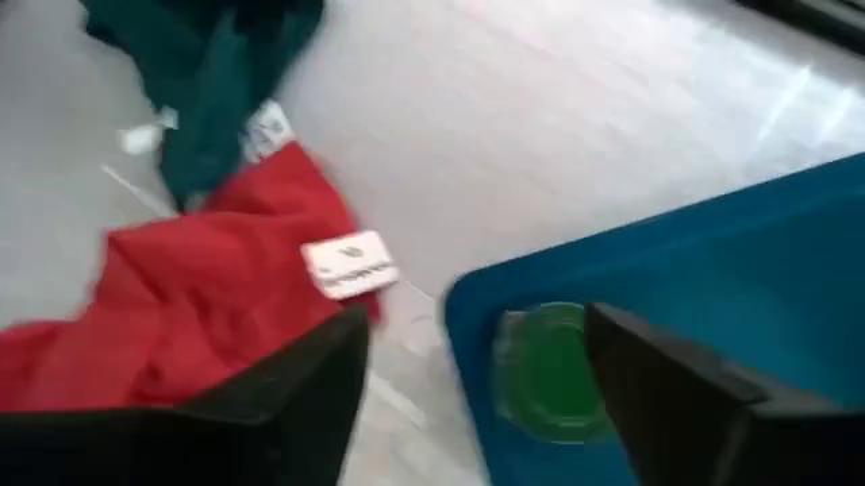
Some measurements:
To center the green-lidded jar at (549, 371) on the gripper's axis, what sideways and vertical motion is required? Round it.
0.02 m right / 0.03 m down
Tell me whether the jaws would still fall short of the blue tray at (757, 257) once pushed 0.08 m along their axis.
yes
Camera view: the blue tray at (757, 257) left or right of the gripper?
right
